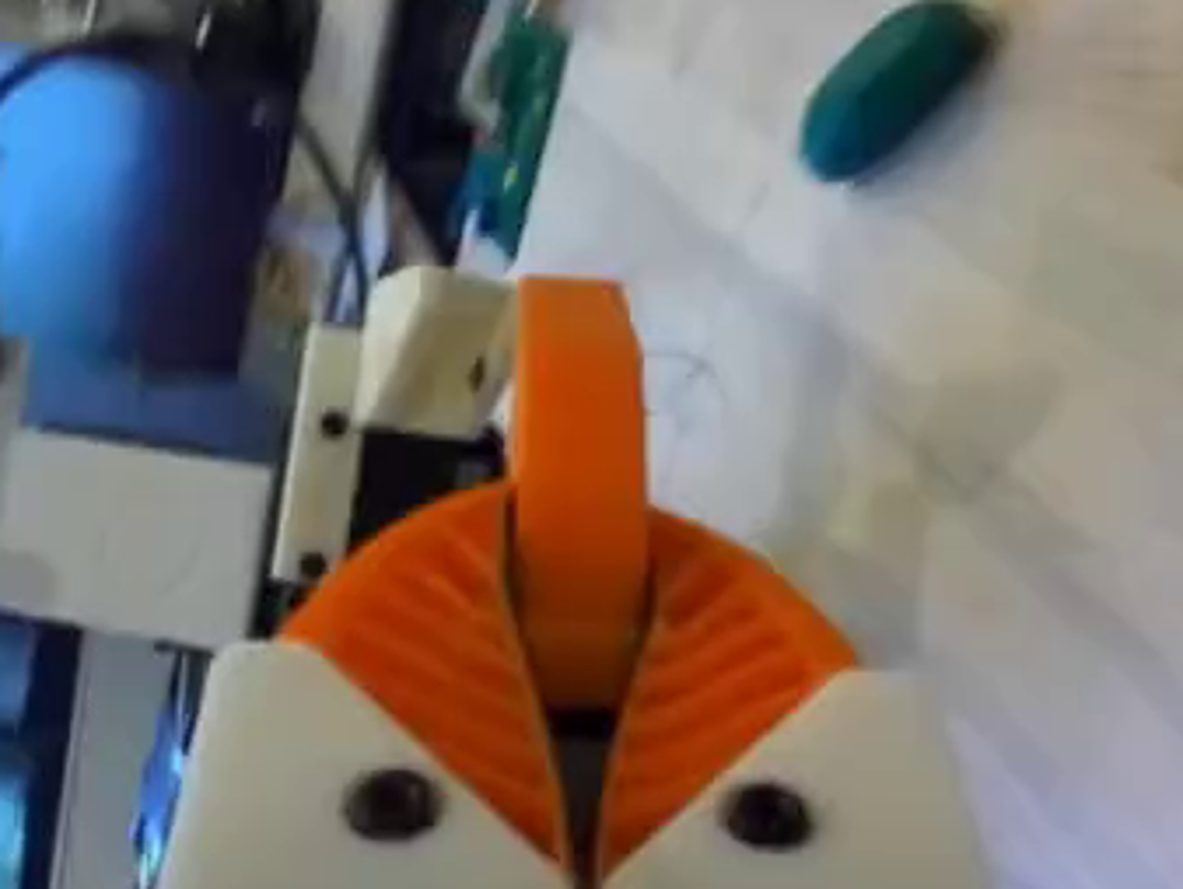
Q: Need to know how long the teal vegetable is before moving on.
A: 8.3 cm
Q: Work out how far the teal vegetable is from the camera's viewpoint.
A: 41.7 cm
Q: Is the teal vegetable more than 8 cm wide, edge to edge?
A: no
